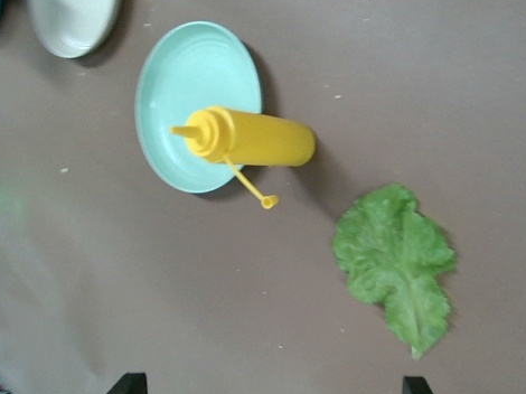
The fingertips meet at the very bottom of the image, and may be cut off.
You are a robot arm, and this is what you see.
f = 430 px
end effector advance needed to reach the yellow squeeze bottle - 7.6in
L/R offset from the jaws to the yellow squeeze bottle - left 2.2in
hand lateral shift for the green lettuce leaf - right 3.8in
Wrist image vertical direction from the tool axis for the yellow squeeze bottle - up
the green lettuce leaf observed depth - 16.5in
